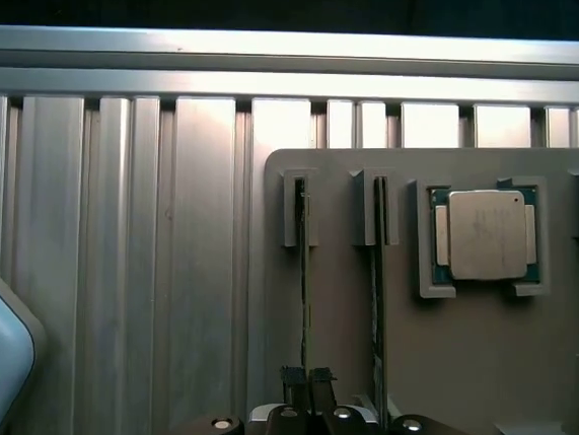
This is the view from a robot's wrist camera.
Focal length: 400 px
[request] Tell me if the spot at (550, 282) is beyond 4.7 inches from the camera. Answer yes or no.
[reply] Yes
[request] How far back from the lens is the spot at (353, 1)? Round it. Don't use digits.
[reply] Forty-three inches
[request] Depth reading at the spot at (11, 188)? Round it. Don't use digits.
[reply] Eight inches
